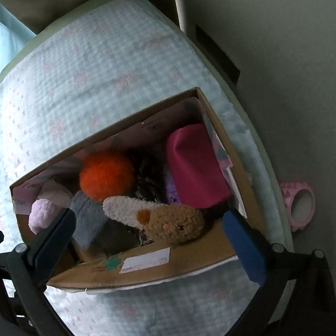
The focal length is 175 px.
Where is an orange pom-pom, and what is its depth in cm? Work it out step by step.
Position in the image: (107, 174)
Opposite edges: (99, 150), (112, 196)
Apparent span = sqrt((112 - 99)^2 + (196 - 150)^2) = 48 px
Real span: about 5.9 cm
Depth = focal length * real span / apparent span = 175 * 5.9 / 48 = 21.5 cm
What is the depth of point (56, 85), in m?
0.344
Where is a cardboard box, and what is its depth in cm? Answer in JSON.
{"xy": [176, 268], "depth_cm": 15.0}
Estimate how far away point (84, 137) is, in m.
0.302
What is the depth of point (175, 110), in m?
0.183
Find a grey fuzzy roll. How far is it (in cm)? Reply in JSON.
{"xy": [88, 223], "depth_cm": 21.0}
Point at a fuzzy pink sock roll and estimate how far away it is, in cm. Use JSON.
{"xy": [43, 214], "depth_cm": 20.6}
